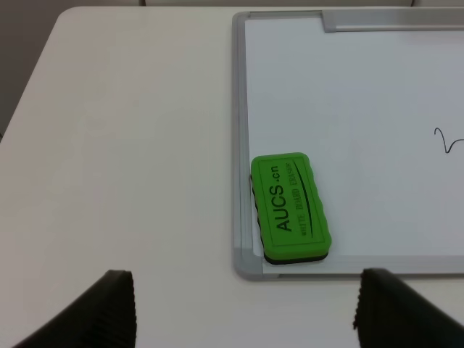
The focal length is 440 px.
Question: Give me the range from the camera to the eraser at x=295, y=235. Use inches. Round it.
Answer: 15 in

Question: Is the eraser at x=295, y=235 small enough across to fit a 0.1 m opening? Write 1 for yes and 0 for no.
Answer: 1

